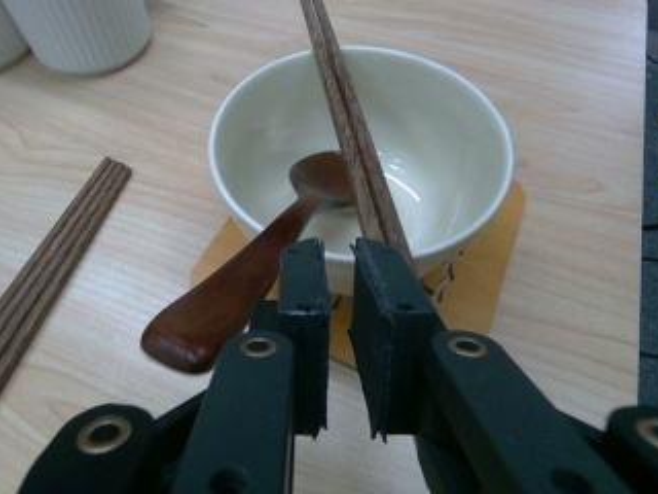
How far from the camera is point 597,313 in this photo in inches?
8.62

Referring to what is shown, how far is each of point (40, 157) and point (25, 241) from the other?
6.4cm

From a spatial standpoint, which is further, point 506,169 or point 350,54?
point 350,54

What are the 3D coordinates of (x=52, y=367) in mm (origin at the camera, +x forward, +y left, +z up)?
(193, 125, -55)

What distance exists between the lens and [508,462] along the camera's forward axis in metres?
0.051

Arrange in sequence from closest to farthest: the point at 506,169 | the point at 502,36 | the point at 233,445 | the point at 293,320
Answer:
the point at 233,445 → the point at 293,320 → the point at 506,169 → the point at 502,36

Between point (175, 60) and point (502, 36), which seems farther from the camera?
point (502, 36)

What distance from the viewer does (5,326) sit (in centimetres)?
19.9

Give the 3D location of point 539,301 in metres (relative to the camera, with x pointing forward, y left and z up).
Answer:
(0.221, -0.101, -0.026)

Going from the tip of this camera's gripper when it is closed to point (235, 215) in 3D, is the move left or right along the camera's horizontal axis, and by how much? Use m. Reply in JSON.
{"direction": "left", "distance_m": 0.035}

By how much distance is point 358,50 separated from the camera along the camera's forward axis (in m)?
0.213

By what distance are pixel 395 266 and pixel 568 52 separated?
32.4 centimetres

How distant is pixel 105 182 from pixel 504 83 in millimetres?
267

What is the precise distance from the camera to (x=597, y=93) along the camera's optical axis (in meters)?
0.309

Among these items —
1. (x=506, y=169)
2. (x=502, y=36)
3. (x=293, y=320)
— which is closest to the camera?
(x=293, y=320)

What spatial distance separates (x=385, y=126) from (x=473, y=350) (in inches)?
7.04

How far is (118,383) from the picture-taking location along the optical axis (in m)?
0.190

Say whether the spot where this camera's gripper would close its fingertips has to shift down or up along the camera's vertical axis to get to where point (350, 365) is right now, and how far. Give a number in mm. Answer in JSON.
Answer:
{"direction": "down", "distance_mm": 45}

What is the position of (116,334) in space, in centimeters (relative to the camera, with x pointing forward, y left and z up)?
(20.3, 10.0, -4.1)

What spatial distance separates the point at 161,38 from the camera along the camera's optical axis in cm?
33.3

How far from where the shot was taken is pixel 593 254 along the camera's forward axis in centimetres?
23.8

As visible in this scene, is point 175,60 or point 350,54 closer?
point 350,54

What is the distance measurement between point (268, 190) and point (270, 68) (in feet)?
0.183

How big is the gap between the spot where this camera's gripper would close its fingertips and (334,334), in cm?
9.7

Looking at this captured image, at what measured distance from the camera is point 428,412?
0.250ft

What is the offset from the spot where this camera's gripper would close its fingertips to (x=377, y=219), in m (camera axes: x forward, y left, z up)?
(0.032, -0.014, 0.015)

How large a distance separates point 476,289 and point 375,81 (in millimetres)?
113
